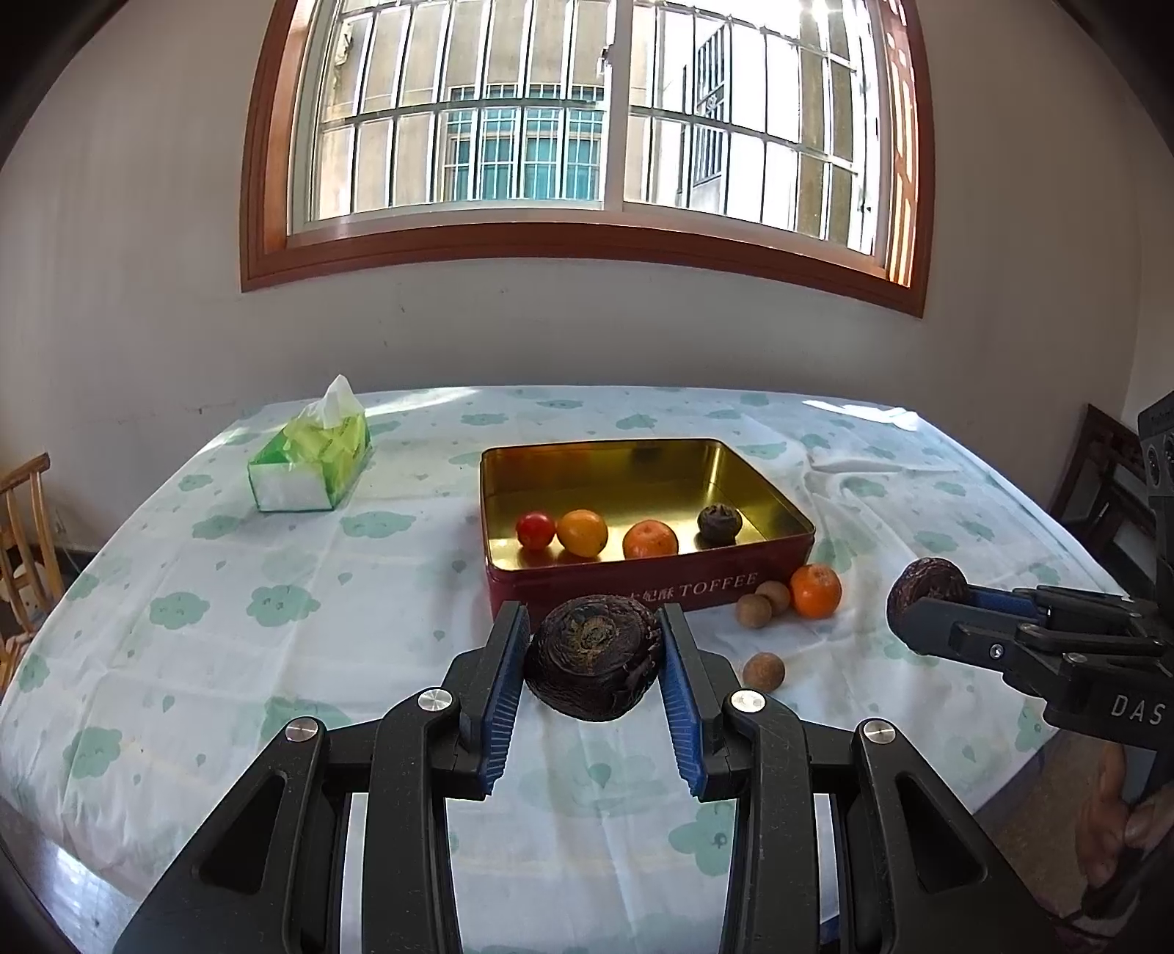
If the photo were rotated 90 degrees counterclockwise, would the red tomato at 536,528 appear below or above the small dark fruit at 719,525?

Below.

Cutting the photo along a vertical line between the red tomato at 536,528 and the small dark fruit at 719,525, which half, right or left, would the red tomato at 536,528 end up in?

Left.

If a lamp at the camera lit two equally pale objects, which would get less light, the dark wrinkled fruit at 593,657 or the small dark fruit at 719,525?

The small dark fruit.

